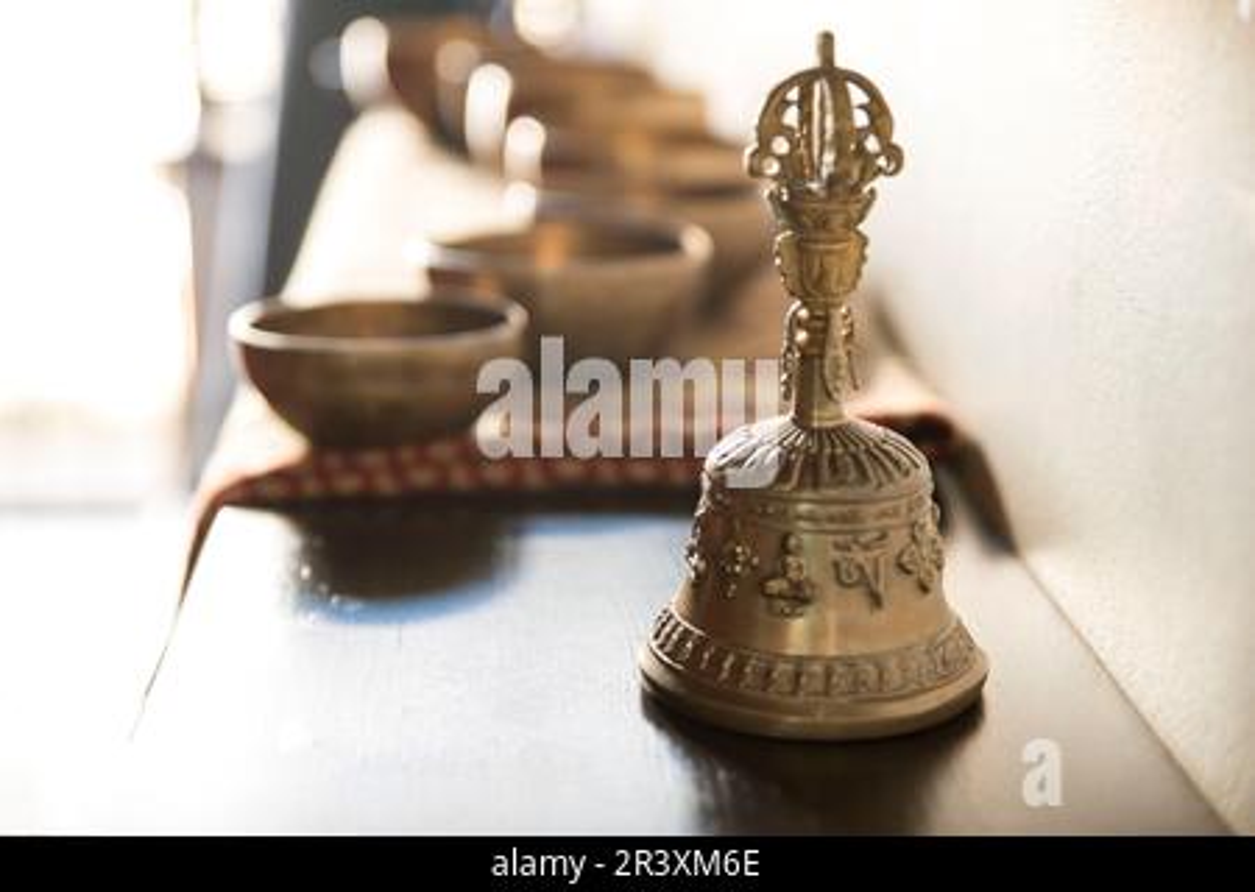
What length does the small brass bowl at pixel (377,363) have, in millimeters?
That's around 94 mm.
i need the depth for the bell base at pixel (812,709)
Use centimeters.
About 70.8 cm.
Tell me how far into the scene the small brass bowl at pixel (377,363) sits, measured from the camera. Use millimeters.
912 mm.
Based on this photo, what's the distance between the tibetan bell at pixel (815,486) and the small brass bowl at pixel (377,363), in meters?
Somewhere around 0.242 m.
